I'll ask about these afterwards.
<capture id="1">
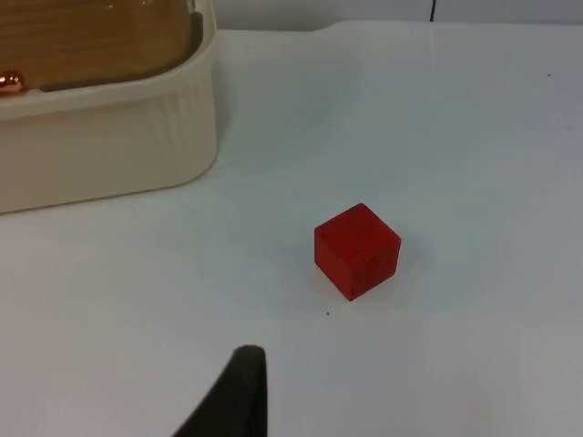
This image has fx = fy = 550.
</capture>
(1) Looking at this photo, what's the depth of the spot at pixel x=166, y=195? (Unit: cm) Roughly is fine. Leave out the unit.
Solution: 54
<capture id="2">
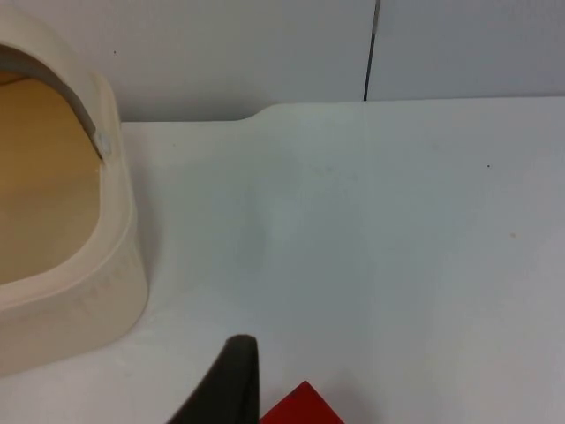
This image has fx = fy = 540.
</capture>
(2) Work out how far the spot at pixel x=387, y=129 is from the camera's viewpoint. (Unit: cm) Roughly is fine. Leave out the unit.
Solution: 65
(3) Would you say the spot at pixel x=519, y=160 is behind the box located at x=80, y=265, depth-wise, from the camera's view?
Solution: yes
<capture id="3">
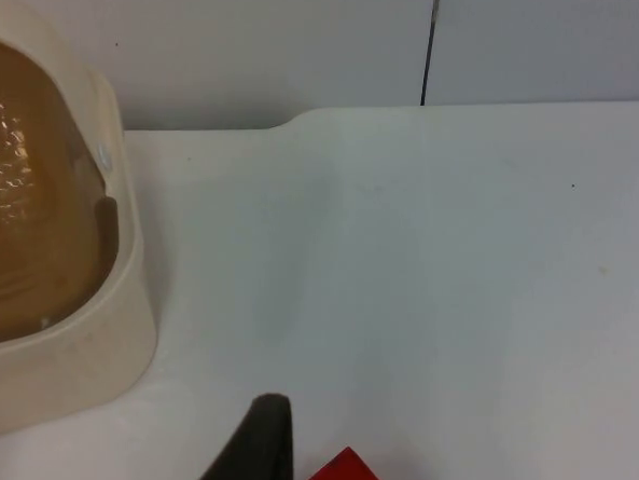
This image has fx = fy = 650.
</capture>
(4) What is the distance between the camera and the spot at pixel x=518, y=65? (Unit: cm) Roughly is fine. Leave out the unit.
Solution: 65
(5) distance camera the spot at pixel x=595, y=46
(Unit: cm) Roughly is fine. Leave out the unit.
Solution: 63
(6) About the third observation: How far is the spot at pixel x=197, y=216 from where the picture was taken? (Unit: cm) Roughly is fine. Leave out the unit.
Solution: 60
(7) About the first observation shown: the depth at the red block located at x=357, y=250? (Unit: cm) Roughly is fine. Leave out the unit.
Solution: 43
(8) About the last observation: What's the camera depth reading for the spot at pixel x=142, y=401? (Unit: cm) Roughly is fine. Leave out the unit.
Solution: 49
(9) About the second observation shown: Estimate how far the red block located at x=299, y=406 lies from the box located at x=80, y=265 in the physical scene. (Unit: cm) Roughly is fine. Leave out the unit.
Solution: 19
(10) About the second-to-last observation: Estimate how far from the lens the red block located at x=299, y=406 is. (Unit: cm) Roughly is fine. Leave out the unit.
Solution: 41
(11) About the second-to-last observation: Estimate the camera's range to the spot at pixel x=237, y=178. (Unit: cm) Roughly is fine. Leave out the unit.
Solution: 61
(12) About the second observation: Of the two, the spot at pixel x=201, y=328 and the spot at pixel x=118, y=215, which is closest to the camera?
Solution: spot at pixel x=118, y=215
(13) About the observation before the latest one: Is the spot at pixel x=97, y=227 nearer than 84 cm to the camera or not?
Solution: yes
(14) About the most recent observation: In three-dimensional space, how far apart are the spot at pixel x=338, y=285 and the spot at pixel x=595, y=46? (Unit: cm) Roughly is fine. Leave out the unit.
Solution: 34
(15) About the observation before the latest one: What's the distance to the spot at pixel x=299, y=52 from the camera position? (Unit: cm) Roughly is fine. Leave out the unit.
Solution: 62
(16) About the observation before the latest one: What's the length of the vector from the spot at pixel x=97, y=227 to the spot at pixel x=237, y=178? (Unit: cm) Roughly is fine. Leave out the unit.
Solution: 23
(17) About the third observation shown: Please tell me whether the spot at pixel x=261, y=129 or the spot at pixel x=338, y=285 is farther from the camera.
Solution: spot at pixel x=261, y=129
